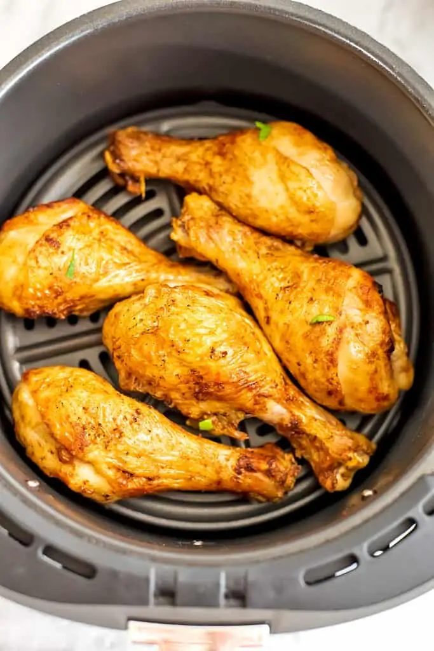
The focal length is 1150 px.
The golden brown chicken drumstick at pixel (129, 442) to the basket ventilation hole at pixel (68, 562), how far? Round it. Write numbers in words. seven centimetres
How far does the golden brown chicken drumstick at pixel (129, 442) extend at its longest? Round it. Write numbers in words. thirteen centimetres
